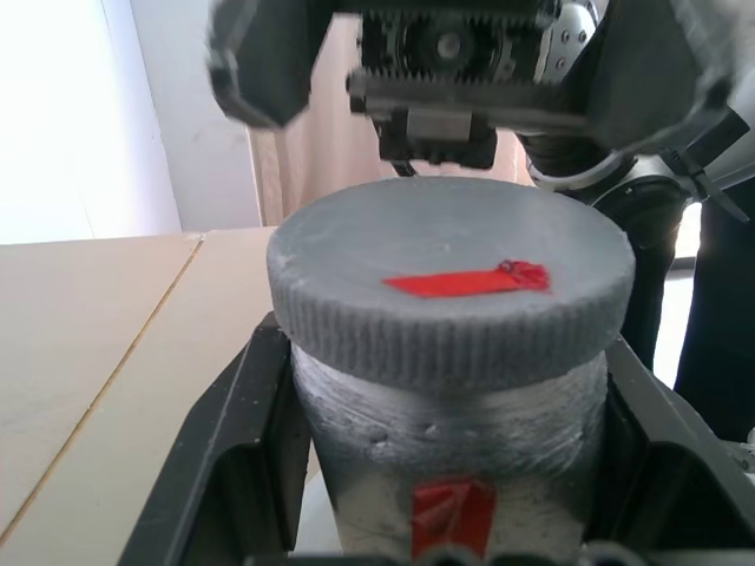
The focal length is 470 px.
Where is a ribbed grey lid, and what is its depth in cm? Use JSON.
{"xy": [368, 235], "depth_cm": 6.6}
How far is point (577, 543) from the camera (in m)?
0.071
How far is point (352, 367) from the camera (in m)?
0.056
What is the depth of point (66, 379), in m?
0.373
